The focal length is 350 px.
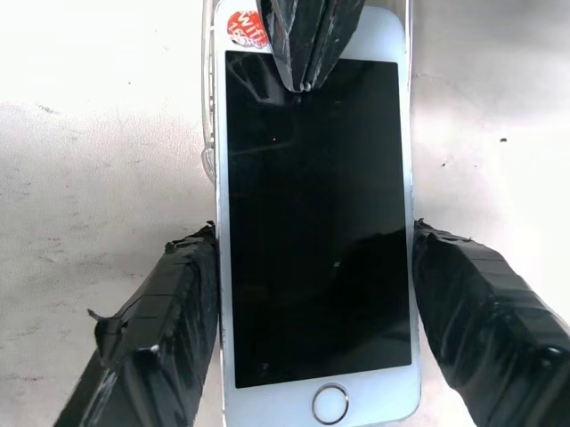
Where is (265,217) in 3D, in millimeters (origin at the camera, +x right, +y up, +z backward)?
(-4, -1, -91)

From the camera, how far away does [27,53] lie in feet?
0.288

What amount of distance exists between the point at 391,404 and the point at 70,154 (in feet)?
0.359

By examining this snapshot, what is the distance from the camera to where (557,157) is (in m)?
0.122

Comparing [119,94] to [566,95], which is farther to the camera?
[566,95]

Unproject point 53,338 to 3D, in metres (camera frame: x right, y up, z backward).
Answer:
(-0.061, -0.034, -0.094)

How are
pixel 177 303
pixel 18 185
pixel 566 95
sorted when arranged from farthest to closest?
pixel 566 95 > pixel 18 185 > pixel 177 303

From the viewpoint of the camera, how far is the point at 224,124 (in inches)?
3.53

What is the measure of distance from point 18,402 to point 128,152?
73mm

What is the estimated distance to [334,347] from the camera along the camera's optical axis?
0.091 metres

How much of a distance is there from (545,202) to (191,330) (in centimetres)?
12.6

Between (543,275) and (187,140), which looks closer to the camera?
(187,140)

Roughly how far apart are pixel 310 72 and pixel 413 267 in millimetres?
58

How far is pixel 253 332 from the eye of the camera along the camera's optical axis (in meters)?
0.088

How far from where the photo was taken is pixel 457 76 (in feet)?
0.367

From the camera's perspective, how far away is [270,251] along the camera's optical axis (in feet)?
0.297

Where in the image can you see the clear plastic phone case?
(209, 116)

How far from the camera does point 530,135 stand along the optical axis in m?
0.120

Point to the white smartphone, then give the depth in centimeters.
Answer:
(312, 222), 9.4 centimeters
